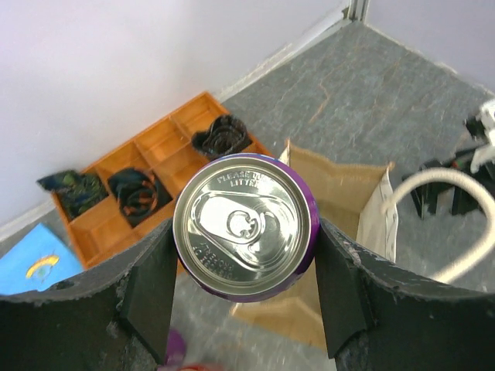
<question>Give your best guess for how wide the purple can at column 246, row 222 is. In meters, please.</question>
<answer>Maybe 0.057 m.</answer>
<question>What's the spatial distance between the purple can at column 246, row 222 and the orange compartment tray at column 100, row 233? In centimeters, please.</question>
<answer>Roughly 49.4 cm in a straight line.</answer>
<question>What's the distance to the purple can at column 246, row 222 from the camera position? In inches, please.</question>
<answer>It's 4.6 in away.</answer>
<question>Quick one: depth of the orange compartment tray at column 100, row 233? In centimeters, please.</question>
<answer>Approximately 52.8 cm.</answer>
